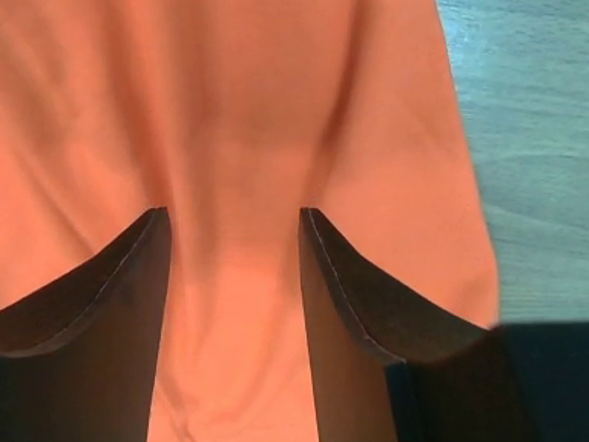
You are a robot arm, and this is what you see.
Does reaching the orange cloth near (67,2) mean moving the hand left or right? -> left
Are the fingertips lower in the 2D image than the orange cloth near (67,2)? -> Yes.
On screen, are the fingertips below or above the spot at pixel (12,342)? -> Above.
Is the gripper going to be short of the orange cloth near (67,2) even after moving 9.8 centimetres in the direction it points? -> No.
